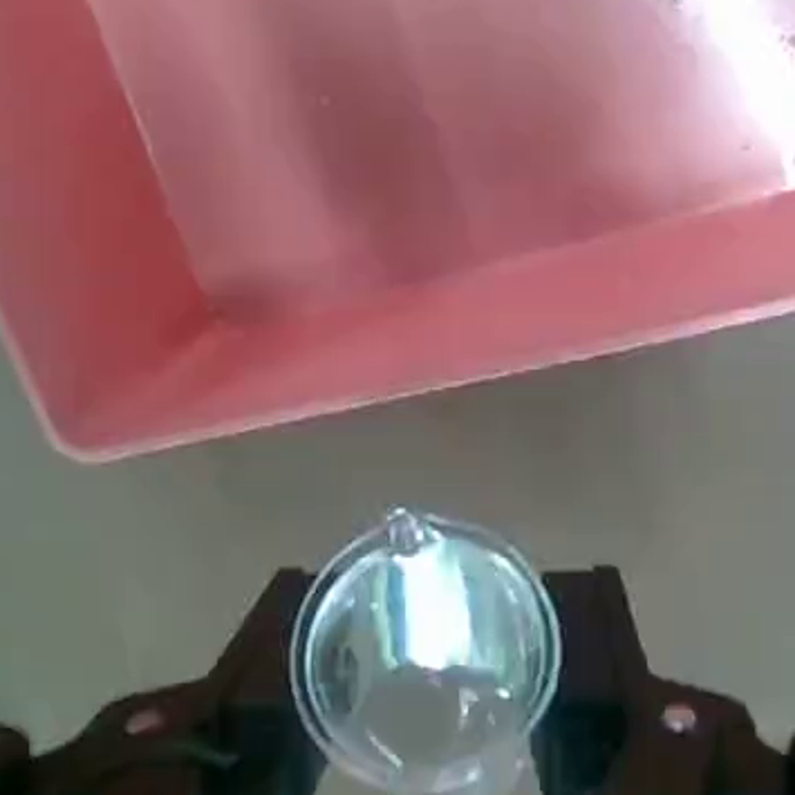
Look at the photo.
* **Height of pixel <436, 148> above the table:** 0 centimetres
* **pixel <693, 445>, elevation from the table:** 0 centimetres
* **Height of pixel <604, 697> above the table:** 23 centimetres
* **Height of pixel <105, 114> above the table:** 2 centimetres
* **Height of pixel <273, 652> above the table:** 23 centimetres
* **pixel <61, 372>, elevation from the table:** 9 centimetres
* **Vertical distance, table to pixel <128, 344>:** 5 centimetres
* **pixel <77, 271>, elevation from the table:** 6 centimetres
